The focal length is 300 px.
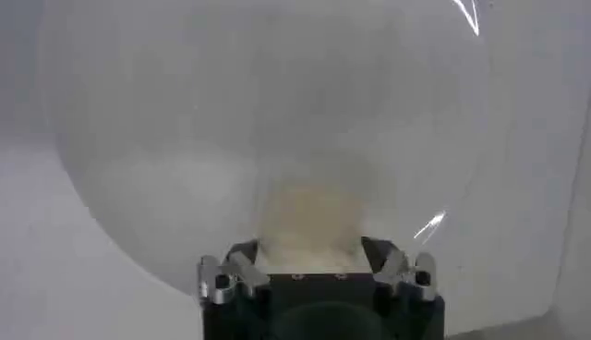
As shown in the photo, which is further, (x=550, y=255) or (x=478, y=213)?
(x=550, y=255)

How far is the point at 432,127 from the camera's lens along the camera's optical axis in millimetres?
253

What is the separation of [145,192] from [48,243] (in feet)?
0.230

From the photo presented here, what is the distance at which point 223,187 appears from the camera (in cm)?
21.5

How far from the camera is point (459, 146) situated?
0.258 m

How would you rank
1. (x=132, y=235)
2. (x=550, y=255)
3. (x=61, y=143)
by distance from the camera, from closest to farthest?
(x=61, y=143), (x=132, y=235), (x=550, y=255)

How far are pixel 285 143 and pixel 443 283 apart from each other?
0.210 m

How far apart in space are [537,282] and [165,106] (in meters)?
0.413

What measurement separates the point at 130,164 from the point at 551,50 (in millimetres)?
379

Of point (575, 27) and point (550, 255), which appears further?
point (550, 255)

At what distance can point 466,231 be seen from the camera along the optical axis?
0.290 m

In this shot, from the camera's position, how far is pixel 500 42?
0.267 metres

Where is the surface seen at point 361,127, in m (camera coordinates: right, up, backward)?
(0.050, 0.037, -0.238)

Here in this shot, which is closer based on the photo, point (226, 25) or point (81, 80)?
point (81, 80)

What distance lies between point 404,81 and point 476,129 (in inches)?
3.08

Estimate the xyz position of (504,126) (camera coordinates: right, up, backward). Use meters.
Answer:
(0.197, 0.046, -0.283)

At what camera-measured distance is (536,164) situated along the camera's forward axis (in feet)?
0.993

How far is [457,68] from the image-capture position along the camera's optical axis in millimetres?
242

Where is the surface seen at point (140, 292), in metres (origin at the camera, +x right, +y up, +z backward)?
(-0.112, -0.084, -0.214)

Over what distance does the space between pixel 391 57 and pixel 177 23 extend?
0.515ft

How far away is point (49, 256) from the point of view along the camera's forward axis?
19.5 centimetres

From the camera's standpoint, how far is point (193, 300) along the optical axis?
22.4cm

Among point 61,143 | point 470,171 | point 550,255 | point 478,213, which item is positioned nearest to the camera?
point 61,143
